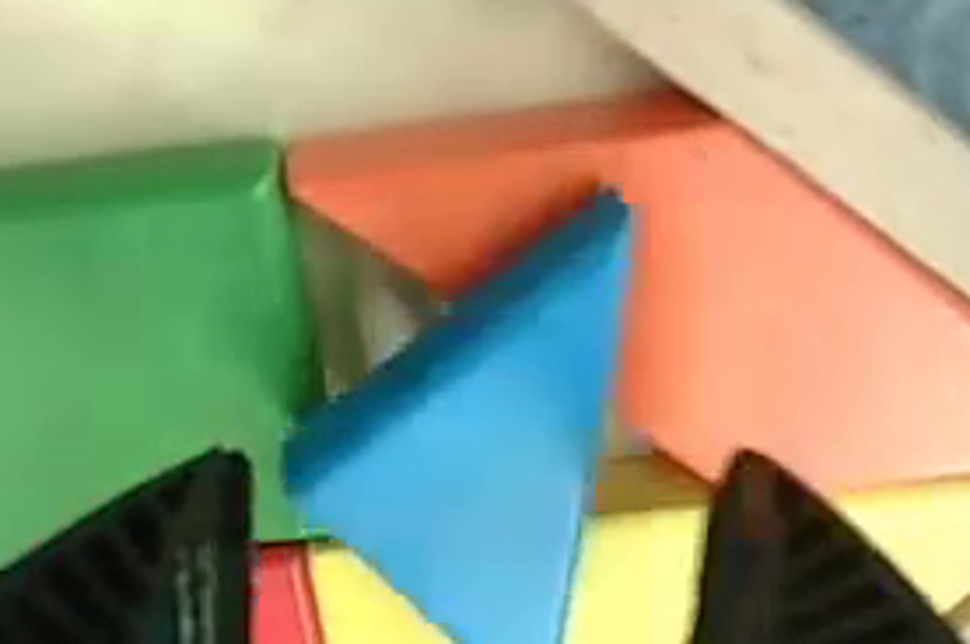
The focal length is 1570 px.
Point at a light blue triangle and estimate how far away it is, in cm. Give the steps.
Pixel: (449, 467)
Edges: (335, 402), (599, 457)
Size in the image = sqrt((599 - 335)^2 + (457 - 402)^2) = 270 px
True size: about 2.1 cm
Depth = focal length * true size / size in the image = 1570 * 2.1 / 270 = 12.2 cm
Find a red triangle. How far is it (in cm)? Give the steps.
Pixel: (793, 341)
Edges: (631, 429), (802, 180)
Size in the image = sqrt((802 - 631)^2 + (429 - 180)^2) = 302 px
True size: about 2.6 cm
Depth = focal length * true size / size in the image = 1570 * 2.6 / 302 = 13.5 cm
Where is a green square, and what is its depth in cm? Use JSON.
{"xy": [92, 323], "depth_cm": 13.0}
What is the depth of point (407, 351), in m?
0.123
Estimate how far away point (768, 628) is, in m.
0.102
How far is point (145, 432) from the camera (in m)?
0.135
